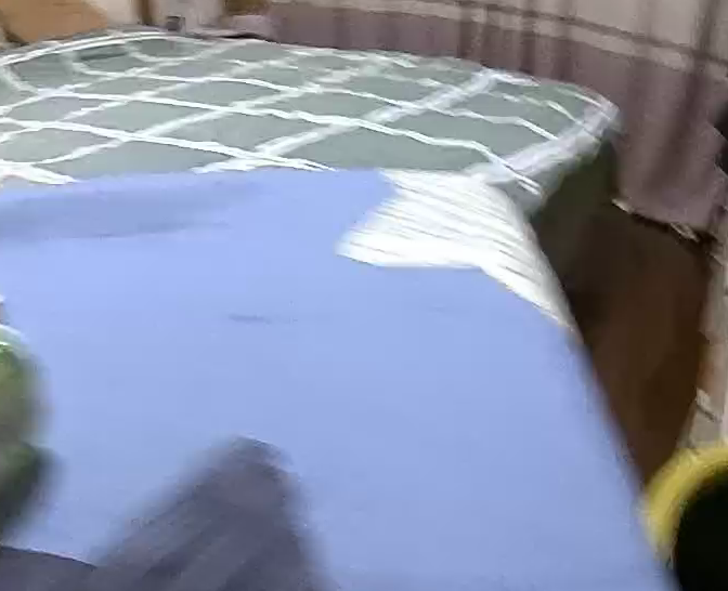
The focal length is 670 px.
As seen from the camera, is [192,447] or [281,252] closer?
[192,447]

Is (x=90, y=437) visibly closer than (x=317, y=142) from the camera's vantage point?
Yes

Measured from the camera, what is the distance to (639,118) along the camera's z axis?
2.61m

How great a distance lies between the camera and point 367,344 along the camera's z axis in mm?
308

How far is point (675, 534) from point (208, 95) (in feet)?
5.26

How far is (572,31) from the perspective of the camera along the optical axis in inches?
104.29

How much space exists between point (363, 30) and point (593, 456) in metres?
3.19

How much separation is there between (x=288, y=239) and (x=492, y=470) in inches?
7.86

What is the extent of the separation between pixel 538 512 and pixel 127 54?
8.306 ft

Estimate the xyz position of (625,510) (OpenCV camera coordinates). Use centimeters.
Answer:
(10.2, 7.6, 23.1)

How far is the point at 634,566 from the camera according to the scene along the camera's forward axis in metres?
0.21

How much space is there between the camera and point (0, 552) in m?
0.19

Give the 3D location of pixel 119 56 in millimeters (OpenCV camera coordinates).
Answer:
(-869, -945, 2300)

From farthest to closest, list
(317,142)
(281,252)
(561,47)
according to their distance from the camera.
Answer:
(561,47) → (317,142) → (281,252)

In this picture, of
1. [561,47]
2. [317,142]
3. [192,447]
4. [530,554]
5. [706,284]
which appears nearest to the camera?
[530,554]

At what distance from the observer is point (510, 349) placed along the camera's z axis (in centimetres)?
31.5

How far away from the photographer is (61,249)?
0.38 metres

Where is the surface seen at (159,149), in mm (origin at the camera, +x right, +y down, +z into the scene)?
(-379, -292, 1225)

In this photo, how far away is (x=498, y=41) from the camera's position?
111.37 inches

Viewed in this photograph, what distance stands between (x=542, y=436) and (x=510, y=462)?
0.02 meters

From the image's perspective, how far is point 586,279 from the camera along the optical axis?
232.6 cm

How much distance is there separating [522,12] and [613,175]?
3.524 feet

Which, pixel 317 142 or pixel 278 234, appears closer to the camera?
pixel 278 234
